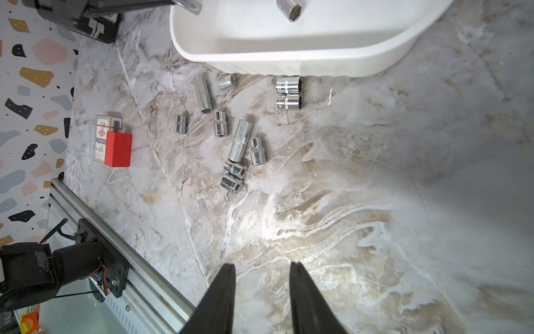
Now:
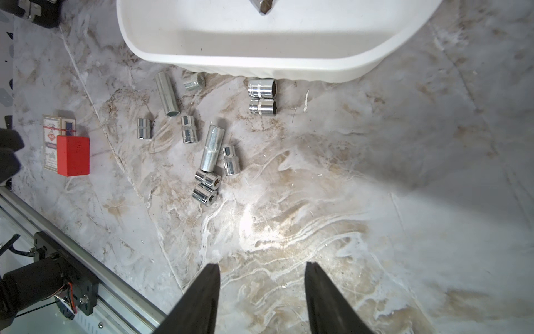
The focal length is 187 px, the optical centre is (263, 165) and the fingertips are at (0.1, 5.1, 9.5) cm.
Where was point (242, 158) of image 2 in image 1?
[267, 150]
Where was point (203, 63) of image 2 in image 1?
[238, 60]
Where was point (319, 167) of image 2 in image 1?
[342, 158]
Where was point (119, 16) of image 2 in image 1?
[171, 25]
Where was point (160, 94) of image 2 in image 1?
[197, 94]
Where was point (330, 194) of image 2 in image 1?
[353, 183]
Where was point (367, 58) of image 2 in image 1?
[388, 45]
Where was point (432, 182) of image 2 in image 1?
[459, 171]
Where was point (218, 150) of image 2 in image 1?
[245, 142]
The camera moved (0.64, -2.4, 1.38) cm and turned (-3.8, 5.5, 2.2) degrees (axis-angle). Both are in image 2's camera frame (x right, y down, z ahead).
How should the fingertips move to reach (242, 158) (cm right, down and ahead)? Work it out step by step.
In image 1: (267, 150)
Lens distortion: small
Corrected for the turn = (267, 150) rotated by (3.8, -5.5, -2.2) degrees = (248, 138)
Disparity in y = 138 - 158 = -20 px
Pixels from centre = 138 - 165 = -27 px
Depth = (focal length × move down - pixels from centre × move ahead) / disparity = (187 × (-2.4) - (-27) × 1.38) / (-20) = (-448.8 - (-37.26)) / (-20) = -411.54 / (-20) = 20.6 cm
Right of the camera = (x - centre x) × depth / focal length = (242 - 263) × 20.6 / 187 = -2.3 cm
Down from the camera = (y - centre y) × depth / focal length = (158 - 165) × 20.6 / 187 = -0.8 cm
Offset = (right, down, depth) - fingertips = (-2.3, -0.8, 20.6) - (0.1, 5.1, 9.5) = (-2.4, -5.9, 11.1) cm
Between the fingers? no
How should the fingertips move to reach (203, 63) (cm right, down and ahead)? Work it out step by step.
In image 1: (238, 60)
Lens distortion: small, but non-square pixels can throw off triangulation
Depth ≈ 14.1 cm
Right of the camera ≈ -4.5 cm
Down from the camera ≈ -7.2 cm
Offset = (right, down, depth) - fingertips = (-4.5, -7.2, 14.1) - (0.1, 5.1, 9.5) = (-4.6, -12.3, 4.6) cm
Between the fingers? no
